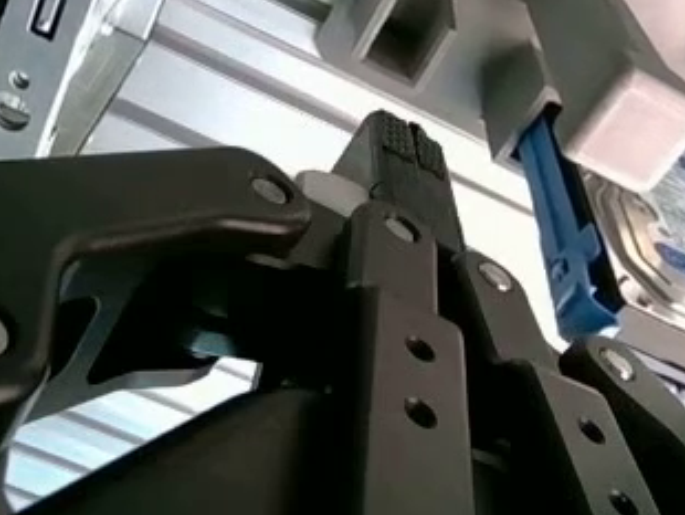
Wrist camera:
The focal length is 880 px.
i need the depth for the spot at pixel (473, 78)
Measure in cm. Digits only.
36.6
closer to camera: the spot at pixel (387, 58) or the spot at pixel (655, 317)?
spot at pixel (655, 317)
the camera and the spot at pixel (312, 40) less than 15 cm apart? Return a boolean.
False
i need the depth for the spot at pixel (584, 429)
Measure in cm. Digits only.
9.9
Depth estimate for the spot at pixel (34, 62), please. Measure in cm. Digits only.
18.8
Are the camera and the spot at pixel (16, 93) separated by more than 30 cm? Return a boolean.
False
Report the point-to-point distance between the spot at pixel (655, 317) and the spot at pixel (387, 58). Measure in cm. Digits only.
14.3
